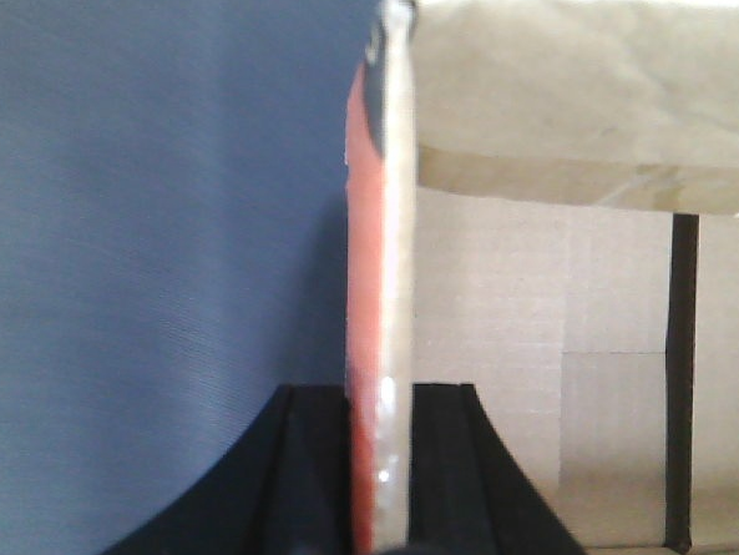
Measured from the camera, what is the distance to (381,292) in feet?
0.298

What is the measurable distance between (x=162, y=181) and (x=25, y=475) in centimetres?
13.9

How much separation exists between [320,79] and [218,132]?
5.1cm

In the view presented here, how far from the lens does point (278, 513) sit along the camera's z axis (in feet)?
0.276

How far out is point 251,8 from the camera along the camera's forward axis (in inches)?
10.35

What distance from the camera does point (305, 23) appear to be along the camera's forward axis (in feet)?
0.871

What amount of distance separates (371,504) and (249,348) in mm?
201

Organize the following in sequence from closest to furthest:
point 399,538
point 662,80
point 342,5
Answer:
point 399,538 → point 662,80 → point 342,5

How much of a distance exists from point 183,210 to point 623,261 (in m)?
0.201

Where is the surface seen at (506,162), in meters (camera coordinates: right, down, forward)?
(0.040, -0.034, 0.180)

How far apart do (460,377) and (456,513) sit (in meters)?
0.190

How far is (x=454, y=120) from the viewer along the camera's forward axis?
0.474 ft

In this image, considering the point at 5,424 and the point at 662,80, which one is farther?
the point at 5,424

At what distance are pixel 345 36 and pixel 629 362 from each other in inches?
7.78

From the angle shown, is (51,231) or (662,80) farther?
(51,231)

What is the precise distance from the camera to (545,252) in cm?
27.5

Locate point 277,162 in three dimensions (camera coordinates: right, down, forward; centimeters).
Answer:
(-4.1, -5.1, 27.1)

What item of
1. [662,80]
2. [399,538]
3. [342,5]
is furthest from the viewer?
[342,5]

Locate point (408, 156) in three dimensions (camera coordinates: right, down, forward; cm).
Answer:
(0.6, -1.8, 9.1)

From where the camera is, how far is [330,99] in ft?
0.892

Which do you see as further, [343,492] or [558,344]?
[558,344]

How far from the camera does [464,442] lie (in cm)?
9.4

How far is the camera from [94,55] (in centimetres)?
26.2
